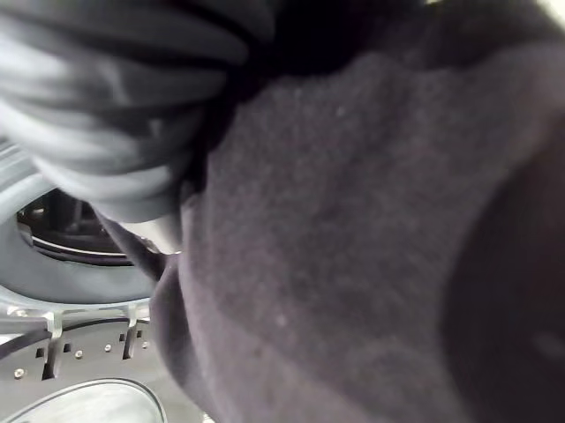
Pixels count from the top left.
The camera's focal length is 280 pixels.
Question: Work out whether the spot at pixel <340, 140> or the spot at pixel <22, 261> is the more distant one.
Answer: I'd go with the spot at pixel <22, 261>.

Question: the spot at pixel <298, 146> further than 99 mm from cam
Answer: no

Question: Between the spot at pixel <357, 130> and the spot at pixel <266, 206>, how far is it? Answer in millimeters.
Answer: That's roughly 26 mm.

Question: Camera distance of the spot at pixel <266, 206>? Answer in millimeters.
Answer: It's 63 mm away.

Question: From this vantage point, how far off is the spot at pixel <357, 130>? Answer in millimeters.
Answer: 61 mm or so.

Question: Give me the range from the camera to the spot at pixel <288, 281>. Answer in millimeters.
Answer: I'd estimate 59 mm.

